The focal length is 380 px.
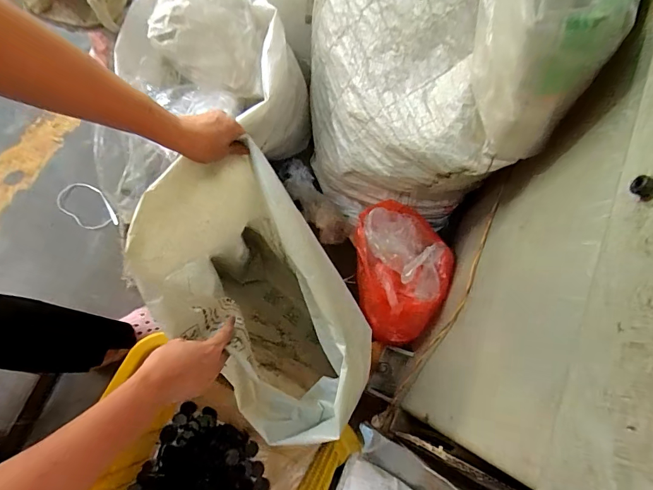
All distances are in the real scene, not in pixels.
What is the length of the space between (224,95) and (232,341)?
0.500m

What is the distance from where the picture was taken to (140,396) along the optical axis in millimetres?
386

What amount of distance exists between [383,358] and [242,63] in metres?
0.698

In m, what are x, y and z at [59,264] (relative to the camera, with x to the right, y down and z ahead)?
(-0.683, 0.049, 0.965)

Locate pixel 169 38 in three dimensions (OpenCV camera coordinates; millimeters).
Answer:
(-279, -368, 671)

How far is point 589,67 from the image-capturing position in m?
0.442

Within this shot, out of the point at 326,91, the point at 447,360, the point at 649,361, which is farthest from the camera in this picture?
the point at 326,91

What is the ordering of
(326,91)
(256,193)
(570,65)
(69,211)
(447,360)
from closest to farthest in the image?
(570,65)
(256,193)
(447,360)
(326,91)
(69,211)

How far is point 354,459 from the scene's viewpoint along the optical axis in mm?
633

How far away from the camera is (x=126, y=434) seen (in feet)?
1.201

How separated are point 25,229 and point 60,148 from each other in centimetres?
23.5

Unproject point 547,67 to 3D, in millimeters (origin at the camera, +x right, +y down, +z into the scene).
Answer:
(257, -207, 439)

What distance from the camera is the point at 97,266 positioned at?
95.9 cm

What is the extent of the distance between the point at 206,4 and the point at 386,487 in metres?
0.885

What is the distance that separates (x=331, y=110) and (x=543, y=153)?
1.332 ft

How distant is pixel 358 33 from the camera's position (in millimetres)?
667

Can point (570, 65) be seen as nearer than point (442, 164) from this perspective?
Yes

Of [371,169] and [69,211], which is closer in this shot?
[371,169]

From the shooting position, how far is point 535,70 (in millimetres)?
443

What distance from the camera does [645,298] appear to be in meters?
0.156

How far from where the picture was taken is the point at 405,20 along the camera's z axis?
0.615 m

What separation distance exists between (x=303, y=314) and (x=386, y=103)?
1.648 feet
